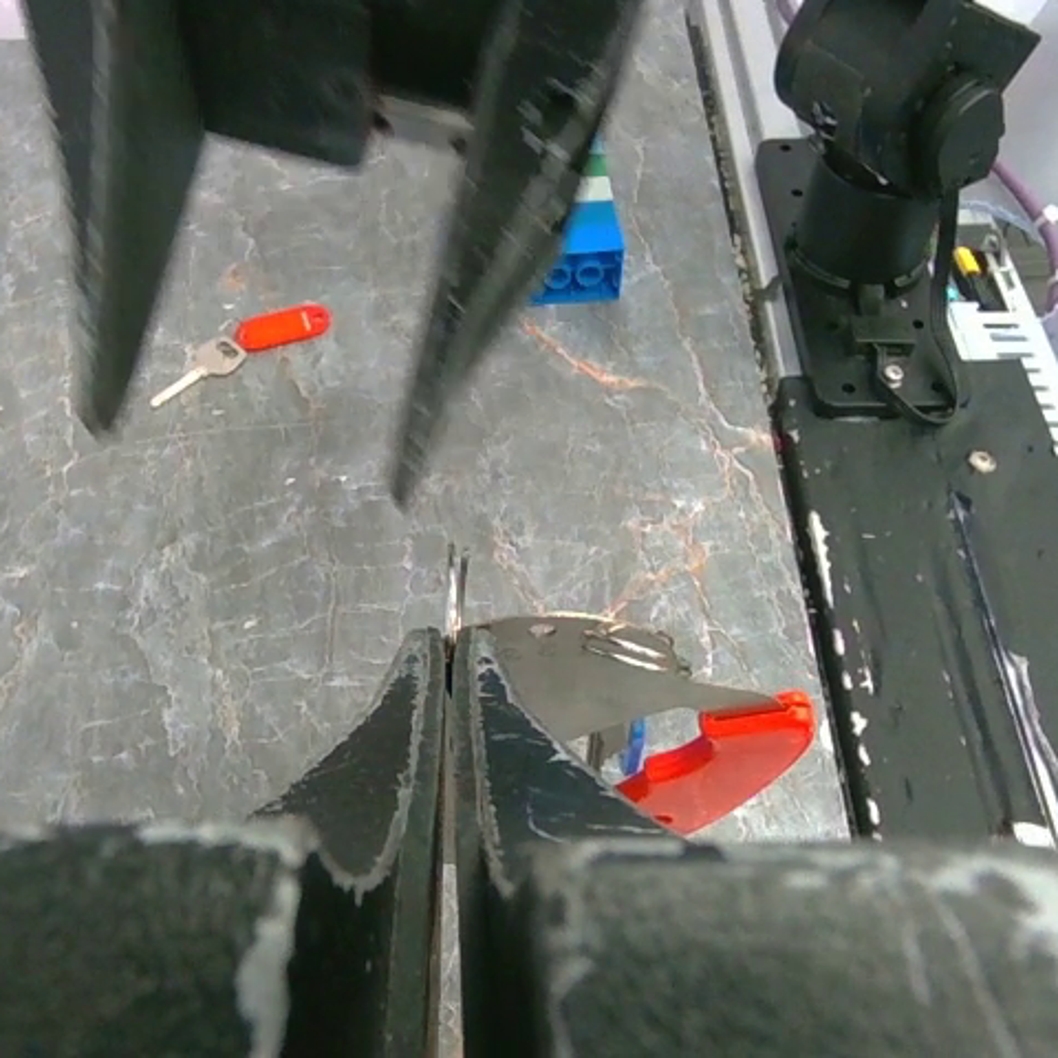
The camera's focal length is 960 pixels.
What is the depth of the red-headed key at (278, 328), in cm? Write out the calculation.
True size ≈ 4.9 cm
Opposite edges: (234, 340), (328, 315)
Size in the image = √((328 − 234)² + (340 − 315)²) = 97 px
Distance from the camera = focal length × true size / size in the image = 960 × 4.9 / 97 = 48.5 cm
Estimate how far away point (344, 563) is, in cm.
40.3
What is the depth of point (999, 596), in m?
0.375
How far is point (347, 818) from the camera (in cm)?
7.8
